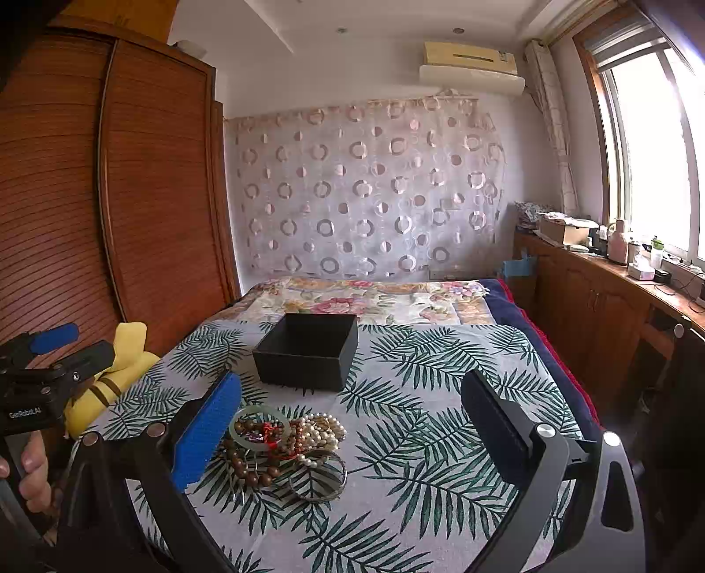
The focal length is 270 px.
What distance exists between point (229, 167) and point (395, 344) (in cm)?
240.6

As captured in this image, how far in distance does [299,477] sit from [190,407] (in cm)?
21.0

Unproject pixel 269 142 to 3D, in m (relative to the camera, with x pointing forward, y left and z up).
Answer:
(2.002, 0.709, 1.337)

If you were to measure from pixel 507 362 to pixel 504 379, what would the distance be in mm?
44

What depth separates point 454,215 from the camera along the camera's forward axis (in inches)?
79.25

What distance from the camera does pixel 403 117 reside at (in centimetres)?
179.6

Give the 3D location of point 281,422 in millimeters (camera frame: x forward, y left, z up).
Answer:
(297, 85, -151)

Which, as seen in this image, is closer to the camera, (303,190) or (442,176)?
(442,176)

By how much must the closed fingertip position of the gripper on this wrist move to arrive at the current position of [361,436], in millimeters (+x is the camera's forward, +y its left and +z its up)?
(150, -11, -121)

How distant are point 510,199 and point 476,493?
2.31 metres

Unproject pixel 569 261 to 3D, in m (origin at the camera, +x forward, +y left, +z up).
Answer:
(1.209, -1.290, 0.210)

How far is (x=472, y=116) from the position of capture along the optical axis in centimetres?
168.2

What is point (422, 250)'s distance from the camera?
7.120 ft

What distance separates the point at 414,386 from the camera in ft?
1.15

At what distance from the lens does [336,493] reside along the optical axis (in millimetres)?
205

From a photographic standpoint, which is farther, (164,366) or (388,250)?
(388,250)

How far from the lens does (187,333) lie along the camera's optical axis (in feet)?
3.65

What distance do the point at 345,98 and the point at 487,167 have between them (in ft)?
4.24

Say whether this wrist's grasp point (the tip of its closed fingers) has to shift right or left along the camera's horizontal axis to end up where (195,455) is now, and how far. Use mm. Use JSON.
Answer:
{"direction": "left", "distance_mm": 52}

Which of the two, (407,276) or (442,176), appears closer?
(442,176)

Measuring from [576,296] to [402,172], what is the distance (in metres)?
1.55

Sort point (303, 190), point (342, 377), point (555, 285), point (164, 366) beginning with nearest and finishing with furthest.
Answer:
1. point (342, 377)
2. point (164, 366)
3. point (555, 285)
4. point (303, 190)

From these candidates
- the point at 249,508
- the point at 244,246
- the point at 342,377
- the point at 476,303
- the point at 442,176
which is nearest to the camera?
the point at 249,508

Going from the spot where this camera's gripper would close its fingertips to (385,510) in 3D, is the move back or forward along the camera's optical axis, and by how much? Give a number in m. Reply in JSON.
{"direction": "forward", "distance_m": 0.060}

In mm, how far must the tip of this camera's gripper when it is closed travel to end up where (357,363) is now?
290

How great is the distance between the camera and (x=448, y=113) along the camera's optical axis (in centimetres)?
171.1

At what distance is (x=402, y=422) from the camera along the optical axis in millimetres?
291
